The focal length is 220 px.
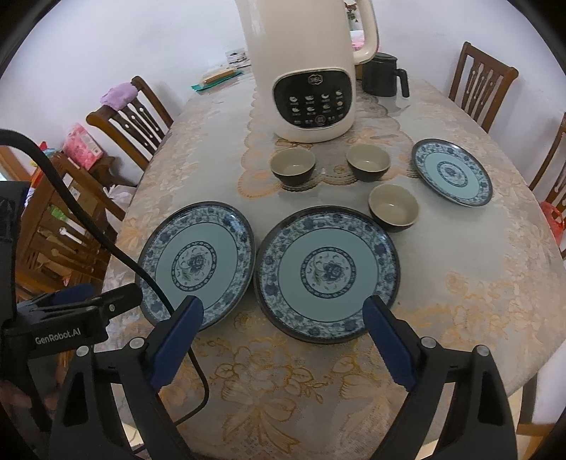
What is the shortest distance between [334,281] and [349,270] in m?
0.019

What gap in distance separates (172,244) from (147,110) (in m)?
0.945

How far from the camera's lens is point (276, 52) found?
20.2 cm

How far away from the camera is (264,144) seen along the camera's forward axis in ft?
1.170

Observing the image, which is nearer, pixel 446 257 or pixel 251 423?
pixel 251 423

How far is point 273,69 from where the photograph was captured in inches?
8.79

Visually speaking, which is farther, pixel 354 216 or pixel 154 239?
pixel 154 239

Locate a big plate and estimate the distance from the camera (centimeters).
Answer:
(327, 274), 21.5 centimeters

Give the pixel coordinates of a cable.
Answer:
(105, 241)

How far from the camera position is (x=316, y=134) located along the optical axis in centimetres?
30.5

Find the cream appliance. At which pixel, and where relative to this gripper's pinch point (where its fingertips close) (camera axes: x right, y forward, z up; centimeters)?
[305, 67], offset (2.7, 8.2, 25.0)

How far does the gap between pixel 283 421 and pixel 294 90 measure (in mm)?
379

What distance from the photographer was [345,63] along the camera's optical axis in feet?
0.712

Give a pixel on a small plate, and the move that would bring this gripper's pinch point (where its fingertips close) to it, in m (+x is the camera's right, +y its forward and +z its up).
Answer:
(452,172), offset (0.261, 0.121, 0.138)

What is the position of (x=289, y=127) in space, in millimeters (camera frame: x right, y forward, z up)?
(10, 300, 167)

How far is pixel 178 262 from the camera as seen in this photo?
25.6 centimetres

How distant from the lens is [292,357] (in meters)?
0.183

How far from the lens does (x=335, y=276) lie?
0.696 feet

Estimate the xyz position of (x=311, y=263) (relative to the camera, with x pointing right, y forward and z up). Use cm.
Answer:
(2.9, 22.4, -2.6)

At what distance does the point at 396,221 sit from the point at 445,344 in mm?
149

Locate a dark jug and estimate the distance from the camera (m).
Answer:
(383, 76), 0.355 m

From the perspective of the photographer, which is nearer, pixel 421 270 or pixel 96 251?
pixel 421 270
